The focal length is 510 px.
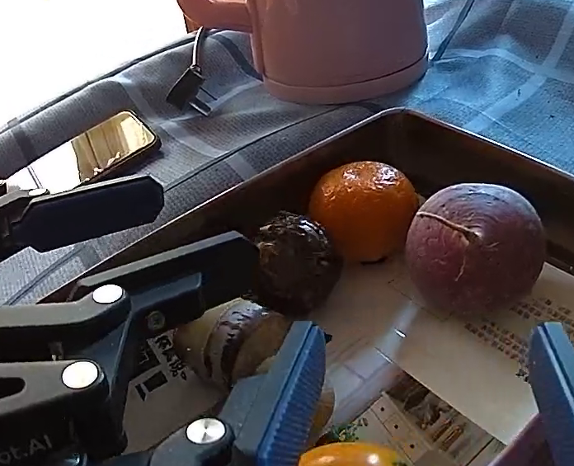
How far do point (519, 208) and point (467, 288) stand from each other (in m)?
0.03

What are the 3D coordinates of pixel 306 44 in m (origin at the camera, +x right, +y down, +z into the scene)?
(0.010, -0.134, 0.347)

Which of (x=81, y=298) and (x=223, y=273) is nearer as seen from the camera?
(x=81, y=298)

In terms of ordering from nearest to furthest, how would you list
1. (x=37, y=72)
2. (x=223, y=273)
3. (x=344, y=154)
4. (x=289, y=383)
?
(x=289, y=383) < (x=223, y=273) < (x=344, y=154) < (x=37, y=72)

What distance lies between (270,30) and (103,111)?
0.511 ft

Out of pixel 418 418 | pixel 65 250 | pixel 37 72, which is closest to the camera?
pixel 418 418

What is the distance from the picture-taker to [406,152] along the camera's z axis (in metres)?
0.24

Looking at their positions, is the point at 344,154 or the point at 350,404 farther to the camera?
the point at 344,154

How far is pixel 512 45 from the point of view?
0.34 m

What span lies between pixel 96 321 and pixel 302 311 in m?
0.11

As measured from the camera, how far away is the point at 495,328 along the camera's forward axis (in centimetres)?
18.0

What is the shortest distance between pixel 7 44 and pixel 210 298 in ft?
7.93

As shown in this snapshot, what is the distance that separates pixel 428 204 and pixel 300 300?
0.203 ft

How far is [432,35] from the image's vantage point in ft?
1.35

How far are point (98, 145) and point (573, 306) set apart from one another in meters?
0.33

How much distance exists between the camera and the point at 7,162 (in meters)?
0.37

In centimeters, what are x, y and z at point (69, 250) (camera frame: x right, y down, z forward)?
(-12.9, 1.1, 27.9)

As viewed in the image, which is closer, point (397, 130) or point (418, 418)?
point (418, 418)

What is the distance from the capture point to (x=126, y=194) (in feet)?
0.59

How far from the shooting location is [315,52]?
0.35m

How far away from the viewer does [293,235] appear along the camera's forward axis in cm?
19.8

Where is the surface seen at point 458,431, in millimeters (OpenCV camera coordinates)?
(53, 67, 151)

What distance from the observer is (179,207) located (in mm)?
281
